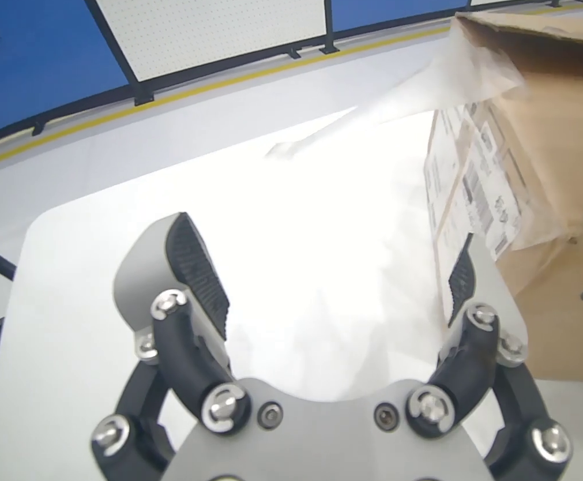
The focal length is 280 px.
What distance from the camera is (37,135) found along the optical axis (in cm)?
185.4

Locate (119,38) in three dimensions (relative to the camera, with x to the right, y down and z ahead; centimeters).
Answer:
(-107.6, -124.5, 169.0)

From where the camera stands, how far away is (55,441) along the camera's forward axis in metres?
0.220

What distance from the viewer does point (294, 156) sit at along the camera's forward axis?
37.1cm

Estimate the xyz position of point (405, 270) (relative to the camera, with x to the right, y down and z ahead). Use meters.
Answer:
(0.107, 0.029, 0.249)

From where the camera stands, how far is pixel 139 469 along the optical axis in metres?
0.066

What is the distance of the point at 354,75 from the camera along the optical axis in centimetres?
177.6

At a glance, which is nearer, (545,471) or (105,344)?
(545,471)

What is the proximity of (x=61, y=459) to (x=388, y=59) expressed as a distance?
7.890ft

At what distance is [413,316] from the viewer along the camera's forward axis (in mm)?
225

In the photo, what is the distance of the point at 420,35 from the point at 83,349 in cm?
287.1

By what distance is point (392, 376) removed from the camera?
0.665 ft

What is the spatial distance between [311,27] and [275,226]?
228.4cm

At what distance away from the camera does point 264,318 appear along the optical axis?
24.9 centimetres

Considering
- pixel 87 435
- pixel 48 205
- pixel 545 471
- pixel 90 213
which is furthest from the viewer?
pixel 48 205

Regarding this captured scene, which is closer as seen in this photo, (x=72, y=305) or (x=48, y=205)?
(x=72, y=305)

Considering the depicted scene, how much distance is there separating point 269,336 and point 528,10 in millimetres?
3904
